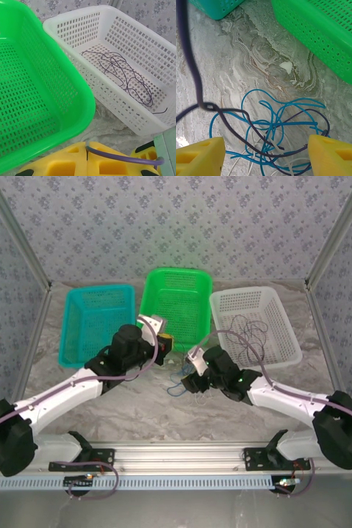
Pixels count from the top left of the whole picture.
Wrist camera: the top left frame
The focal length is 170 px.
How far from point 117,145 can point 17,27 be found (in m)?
0.36

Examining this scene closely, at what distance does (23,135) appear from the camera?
304 millimetres

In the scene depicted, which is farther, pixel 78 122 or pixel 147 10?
pixel 147 10

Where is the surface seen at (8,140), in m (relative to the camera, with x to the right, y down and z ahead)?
(-0.136, 0.089, 0.289)

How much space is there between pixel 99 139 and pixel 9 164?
0.19 meters

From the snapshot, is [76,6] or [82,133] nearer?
[82,133]

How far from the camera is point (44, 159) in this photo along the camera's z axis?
7.1 centimetres

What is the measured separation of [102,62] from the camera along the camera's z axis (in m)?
0.49

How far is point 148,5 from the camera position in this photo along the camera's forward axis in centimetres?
67.8

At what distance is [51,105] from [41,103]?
0.02m

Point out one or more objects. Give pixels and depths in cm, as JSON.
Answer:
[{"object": "white basket", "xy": [139, 44], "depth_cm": 49.5}]

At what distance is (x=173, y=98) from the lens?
0.45 meters

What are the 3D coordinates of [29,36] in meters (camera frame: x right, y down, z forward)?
(-0.132, -0.116, 0.387)

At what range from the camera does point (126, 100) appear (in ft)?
0.94

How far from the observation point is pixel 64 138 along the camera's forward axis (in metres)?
0.22

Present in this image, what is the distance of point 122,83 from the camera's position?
455 millimetres

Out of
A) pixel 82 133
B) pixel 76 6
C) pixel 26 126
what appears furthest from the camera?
pixel 76 6

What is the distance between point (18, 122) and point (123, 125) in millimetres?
218
